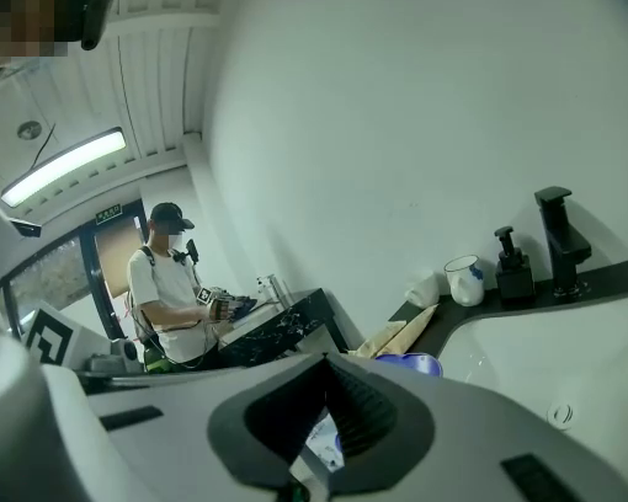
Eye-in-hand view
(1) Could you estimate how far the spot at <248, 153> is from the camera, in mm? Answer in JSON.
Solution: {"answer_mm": 952}
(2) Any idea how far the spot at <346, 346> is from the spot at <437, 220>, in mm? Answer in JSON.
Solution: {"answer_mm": 711}
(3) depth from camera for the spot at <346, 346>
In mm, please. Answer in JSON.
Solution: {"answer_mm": 817}
